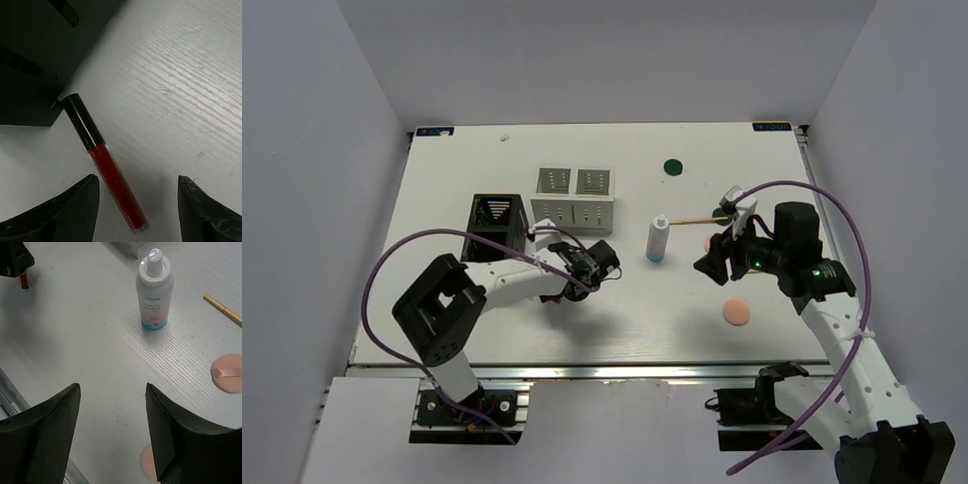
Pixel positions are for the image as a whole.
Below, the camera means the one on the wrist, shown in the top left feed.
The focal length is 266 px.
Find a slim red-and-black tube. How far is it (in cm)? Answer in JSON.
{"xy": [108, 168], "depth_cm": 18.1}
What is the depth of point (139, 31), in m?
0.181
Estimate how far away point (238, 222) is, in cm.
8.2
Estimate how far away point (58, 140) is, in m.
0.190
